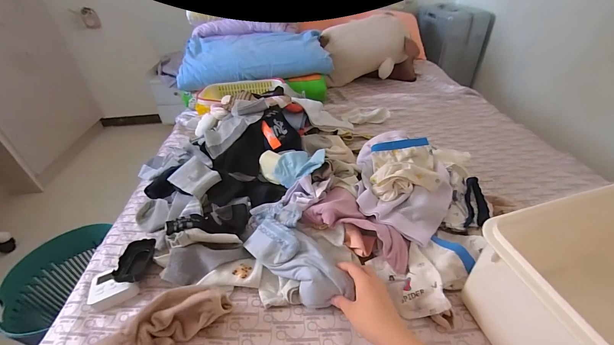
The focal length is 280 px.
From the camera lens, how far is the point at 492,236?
352 millimetres

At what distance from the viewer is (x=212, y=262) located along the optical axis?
1.644ft

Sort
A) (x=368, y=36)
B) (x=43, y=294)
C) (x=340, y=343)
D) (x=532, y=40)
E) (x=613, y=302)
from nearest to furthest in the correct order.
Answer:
(x=340, y=343) → (x=613, y=302) → (x=43, y=294) → (x=368, y=36) → (x=532, y=40)

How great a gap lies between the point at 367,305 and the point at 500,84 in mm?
1616

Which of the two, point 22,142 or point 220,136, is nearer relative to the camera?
point 220,136

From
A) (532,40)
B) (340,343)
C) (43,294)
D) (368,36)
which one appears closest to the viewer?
(340,343)

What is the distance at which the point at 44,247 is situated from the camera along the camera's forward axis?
0.895 m

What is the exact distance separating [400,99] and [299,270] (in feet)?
2.789

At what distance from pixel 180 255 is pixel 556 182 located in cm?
86.1

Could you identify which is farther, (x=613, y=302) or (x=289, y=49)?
(x=289, y=49)

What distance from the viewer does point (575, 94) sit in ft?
3.664

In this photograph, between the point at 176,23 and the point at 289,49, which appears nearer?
the point at 289,49

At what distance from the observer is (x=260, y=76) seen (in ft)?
3.328

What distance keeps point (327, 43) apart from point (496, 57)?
101.4cm

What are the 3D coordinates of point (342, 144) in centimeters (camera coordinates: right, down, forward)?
(9.8, -7.9, 77.0)

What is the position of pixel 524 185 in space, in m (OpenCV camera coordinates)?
(0.539, 0.033, 0.690)

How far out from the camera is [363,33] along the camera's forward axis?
1126mm

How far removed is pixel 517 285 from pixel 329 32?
1.111m

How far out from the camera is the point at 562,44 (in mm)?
1119

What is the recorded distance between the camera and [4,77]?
138.8cm

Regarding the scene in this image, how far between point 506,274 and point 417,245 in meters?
0.158

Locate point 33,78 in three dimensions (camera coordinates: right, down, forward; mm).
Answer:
(-1510, -519, 1536)

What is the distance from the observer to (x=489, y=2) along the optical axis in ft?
4.932
